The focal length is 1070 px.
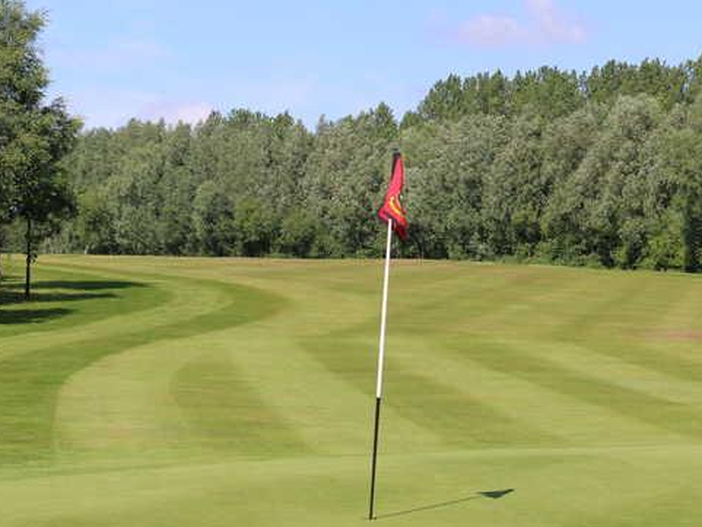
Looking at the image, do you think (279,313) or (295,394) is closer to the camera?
(295,394)

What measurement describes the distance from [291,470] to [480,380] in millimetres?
15993

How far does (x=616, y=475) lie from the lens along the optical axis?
15242 millimetres

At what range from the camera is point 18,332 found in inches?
1799

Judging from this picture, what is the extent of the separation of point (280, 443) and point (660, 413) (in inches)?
401

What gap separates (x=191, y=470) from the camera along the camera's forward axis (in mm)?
16592

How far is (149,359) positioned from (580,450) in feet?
62.1

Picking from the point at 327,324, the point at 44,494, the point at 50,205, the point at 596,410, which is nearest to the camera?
the point at 44,494

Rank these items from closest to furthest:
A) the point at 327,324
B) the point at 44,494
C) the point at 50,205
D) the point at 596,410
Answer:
the point at 44,494, the point at 596,410, the point at 327,324, the point at 50,205

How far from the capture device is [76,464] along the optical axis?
19274mm

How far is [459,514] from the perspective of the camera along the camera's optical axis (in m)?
12.9

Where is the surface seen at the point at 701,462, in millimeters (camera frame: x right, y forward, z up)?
(5328, 16271, -3020)

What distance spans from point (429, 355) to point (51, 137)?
34.0 meters

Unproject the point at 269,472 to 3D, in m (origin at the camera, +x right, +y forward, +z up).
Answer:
(-1.22, 15.90, -3.11)

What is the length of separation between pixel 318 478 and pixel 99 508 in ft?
11.2

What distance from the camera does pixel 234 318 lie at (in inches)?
2076

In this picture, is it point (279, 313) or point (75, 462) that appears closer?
point (75, 462)

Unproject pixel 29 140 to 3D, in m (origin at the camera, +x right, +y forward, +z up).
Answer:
(-17.88, 59.21, 6.83)

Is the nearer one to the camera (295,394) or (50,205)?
(295,394)

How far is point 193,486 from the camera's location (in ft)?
47.4

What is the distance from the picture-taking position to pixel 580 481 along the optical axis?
584 inches

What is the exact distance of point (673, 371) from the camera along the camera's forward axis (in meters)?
34.4

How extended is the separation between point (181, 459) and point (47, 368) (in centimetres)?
1368
